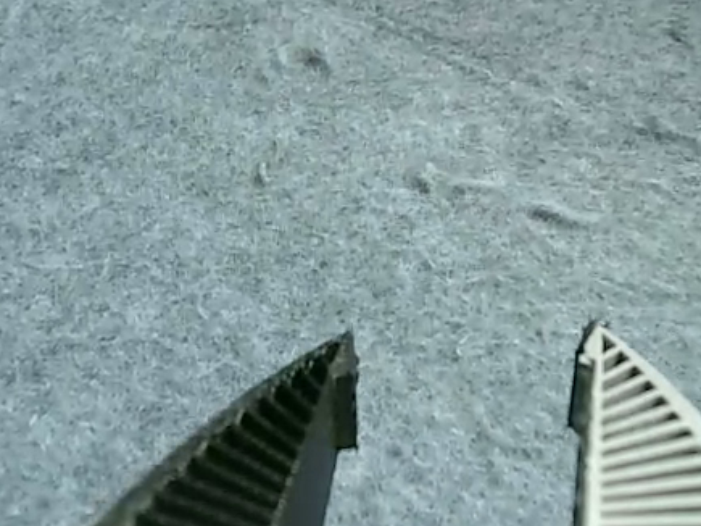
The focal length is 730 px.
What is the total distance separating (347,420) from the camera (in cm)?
12.4

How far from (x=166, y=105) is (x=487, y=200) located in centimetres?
10.1

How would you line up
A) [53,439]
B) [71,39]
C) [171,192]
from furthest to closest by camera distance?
[71,39] → [171,192] → [53,439]

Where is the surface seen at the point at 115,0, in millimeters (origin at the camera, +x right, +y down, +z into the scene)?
(-77, -86, 242)

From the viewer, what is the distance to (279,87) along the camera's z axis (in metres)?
0.221

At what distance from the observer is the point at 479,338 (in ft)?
0.602

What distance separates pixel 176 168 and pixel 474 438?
11.3 centimetres

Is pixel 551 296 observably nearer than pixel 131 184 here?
Yes

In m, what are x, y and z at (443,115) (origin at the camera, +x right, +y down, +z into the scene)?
(0.027, -0.043, 0.211)

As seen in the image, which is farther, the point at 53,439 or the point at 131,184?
the point at 131,184

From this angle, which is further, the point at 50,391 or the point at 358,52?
the point at 358,52

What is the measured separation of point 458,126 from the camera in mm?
209

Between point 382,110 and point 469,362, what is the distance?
0.080m

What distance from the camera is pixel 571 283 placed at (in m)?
0.187

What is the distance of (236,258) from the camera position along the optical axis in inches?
7.88

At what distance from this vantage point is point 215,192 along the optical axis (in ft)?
0.686

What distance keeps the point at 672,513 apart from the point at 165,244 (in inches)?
6.02

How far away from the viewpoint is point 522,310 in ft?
0.607

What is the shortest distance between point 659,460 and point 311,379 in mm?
53

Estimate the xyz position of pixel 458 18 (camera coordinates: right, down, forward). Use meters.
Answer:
(0.034, -0.076, 0.224)

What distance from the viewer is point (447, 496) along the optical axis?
169 millimetres

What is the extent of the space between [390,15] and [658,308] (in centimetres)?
12.0

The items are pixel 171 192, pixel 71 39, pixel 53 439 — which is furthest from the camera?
pixel 71 39
